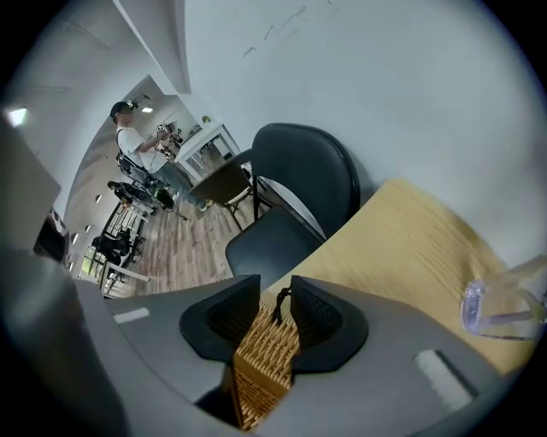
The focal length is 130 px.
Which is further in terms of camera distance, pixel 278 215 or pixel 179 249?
pixel 179 249

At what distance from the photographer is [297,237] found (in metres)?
0.523

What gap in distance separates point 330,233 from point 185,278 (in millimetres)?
1554

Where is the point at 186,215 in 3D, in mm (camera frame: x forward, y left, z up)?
(1799, 1387, -21)

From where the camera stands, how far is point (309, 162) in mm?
242

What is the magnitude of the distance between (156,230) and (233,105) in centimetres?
288.8

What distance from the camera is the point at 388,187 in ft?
0.487

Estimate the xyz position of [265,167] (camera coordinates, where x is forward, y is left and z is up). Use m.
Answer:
(0.423, 0.032, 0.159)

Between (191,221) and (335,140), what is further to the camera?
(191,221)

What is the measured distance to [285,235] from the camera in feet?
1.798

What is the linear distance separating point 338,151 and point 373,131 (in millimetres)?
60

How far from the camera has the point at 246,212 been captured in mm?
1292

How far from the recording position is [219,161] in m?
2.315

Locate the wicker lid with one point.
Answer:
(265,354)

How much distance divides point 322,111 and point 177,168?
59.95 inches

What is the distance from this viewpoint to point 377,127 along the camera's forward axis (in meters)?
0.128

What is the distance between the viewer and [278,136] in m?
0.297

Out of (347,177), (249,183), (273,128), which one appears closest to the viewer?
(347,177)
